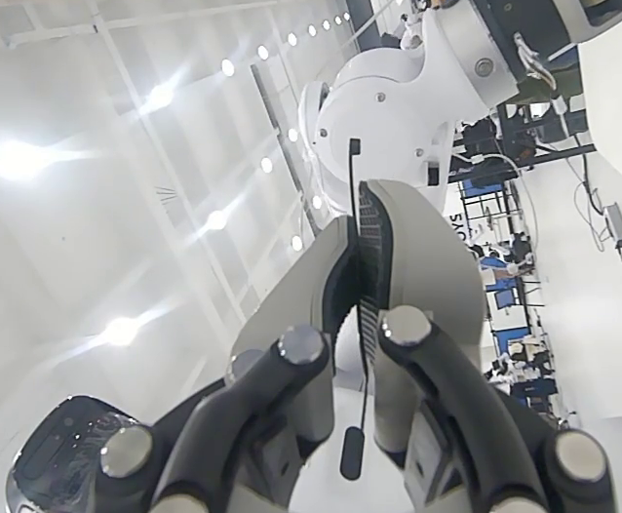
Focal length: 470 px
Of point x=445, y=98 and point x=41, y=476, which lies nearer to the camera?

Point x=445, y=98

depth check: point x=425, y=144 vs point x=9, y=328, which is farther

Point x=9, y=328

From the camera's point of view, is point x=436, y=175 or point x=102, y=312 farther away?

Point x=102, y=312

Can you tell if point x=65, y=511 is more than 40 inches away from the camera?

No

